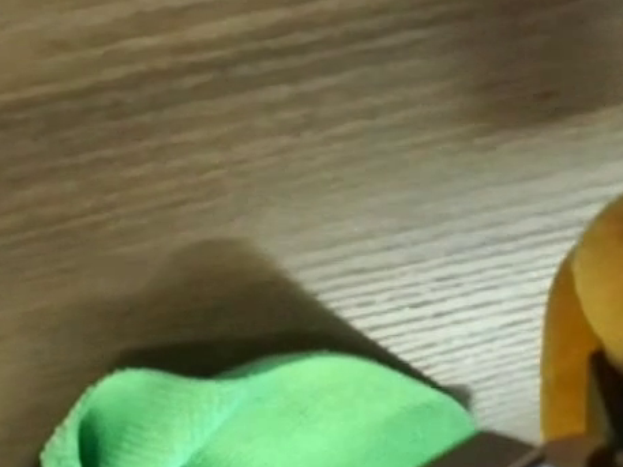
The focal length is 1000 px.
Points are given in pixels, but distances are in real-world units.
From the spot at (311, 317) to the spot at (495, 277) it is 45 mm.
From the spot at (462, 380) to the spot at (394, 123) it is 76 mm.
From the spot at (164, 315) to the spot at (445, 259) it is 66 mm.
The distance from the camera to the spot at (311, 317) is 242 mm.
